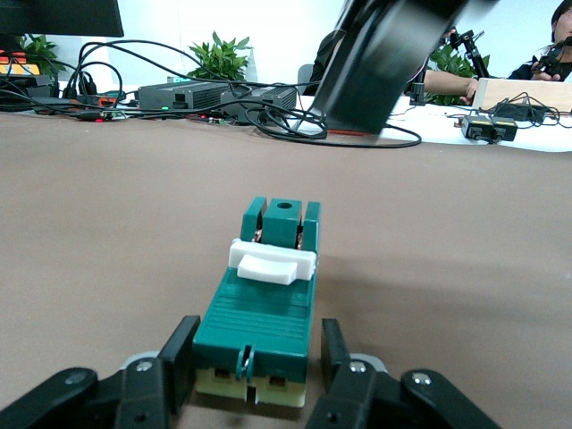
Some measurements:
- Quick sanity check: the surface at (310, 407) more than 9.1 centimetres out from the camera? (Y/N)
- Y
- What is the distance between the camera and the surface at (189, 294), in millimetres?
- 199 millimetres from the camera.
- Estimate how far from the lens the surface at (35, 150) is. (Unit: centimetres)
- Close to 44.6 centimetres.
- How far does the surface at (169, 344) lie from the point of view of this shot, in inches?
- Approximately 5.1 inches.
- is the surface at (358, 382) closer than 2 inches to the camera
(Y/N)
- N
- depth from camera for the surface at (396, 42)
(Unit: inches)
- I'd say 6.0 inches.
